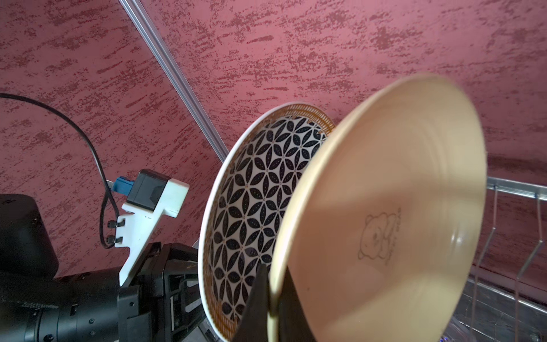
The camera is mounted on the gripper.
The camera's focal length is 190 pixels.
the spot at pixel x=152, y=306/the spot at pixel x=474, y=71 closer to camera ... spot at pixel x=152, y=306
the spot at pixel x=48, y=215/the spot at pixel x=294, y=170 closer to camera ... spot at pixel x=294, y=170
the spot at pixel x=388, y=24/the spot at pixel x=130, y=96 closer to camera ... spot at pixel x=388, y=24
